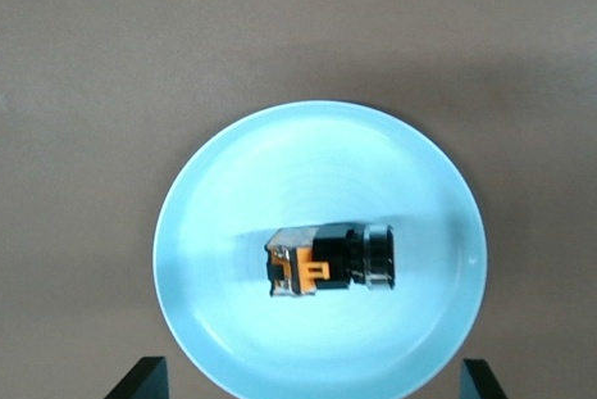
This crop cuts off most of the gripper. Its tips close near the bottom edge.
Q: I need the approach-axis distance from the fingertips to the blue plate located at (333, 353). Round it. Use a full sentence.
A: The fingertips would come level with the blue plate after a forward move of 14 cm.
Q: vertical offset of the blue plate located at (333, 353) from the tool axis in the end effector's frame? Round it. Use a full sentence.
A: The up/down move of the end effector in its own frame that lines it up with the blue plate located at (333, 353) is 4 cm down.
